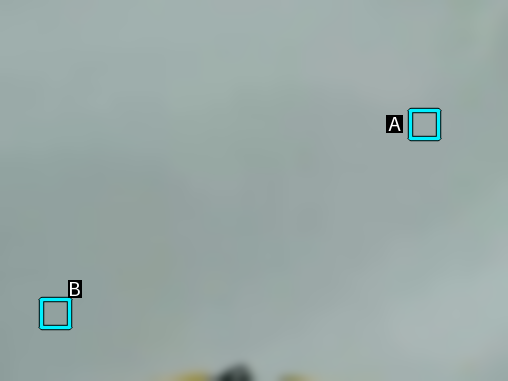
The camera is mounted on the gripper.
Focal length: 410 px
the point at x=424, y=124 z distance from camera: 23.1 cm.
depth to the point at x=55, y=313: 12.9 cm.
